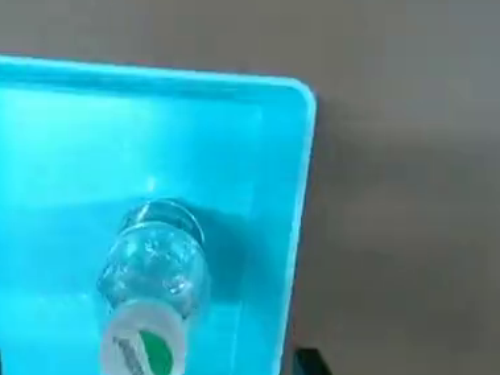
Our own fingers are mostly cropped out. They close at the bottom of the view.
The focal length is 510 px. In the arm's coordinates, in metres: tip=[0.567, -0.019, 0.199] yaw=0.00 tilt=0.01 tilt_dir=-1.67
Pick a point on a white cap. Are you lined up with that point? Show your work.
White cap: at (143, 342)
Spot straight below the gripper: (154, 323)
Offset right in the image ~ -0.004 m
Offset up in the image ~ -0.006 m
Image right, in the arm's axes = (cos(yaw), sin(yaw)) = (cos(0.00), sin(0.00)) = (1.000, 0.000)
Image up, in the arm's axes = (-sin(yaw), cos(yaw)) = (0.000, 1.000)
Move = offset right * image right + offset up * image up = -0.004 * (1.000, 0.000) + (-0.006) * (0.000, 1.000) = (-0.004, -0.006) m
New position = tip + move = (0.567, -0.019) + (-0.004, -0.006) = (0.563, -0.025) m
Distance to move = sqrt((-0.004)**2 + (-0.006)**2) = 0.007 m
Lined up (within 0.02 m)? 0.007 < 0.02, so yes
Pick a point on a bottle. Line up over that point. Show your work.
Bottle: at (155, 276)
Spot straight below the gripper: (154, 323)
Offset right in the image ~ -0.003 m
Offset up in the image ~ 0.002 m
Image right, in the arm's axes = (cos(yaw), sin(yaw)) = (cos(0.00), sin(0.00)) = (1.000, 0.000)
Image up, in the arm's axes = (-sin(yaw), cos(yaw)) = (0.000, 1.000)
Move = offset right * image right + offset up * image up = -0.003 * (1.000, 0.000) + 0.002 * (0.000, 1.000) = (-0.003, 0.002) m
New position = tip + move = (0.567, -0.019) + (-0.003, 0.002) = (0.564, -0.017) m
Distance to move = sqrt((-0.003)**2 + 0.002**2) = 0.004 m
Lined up to begin with (within 0.02 m)? 0.004 < 0.02, so yes
